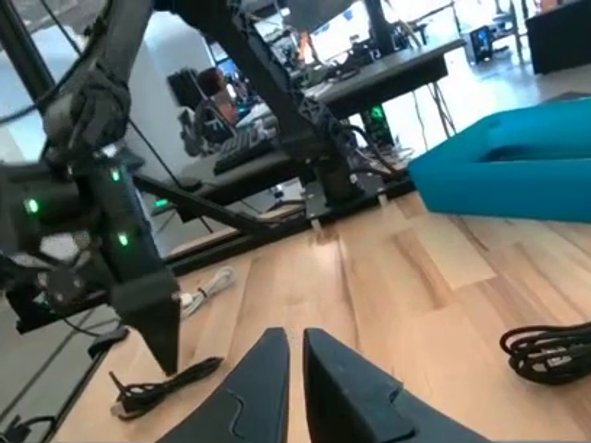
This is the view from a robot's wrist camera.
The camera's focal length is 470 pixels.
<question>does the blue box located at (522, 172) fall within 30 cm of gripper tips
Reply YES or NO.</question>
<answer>NO.</answer>
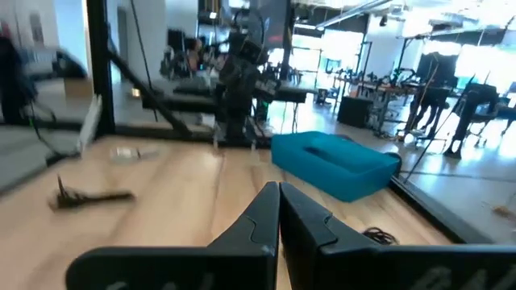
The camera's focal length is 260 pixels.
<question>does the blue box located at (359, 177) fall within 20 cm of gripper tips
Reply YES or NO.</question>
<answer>NO.</answer>
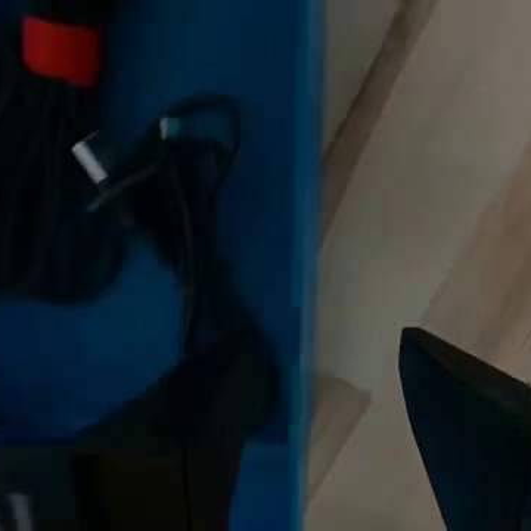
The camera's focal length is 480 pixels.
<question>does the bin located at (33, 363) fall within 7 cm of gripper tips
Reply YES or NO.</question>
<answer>NO.</answer>
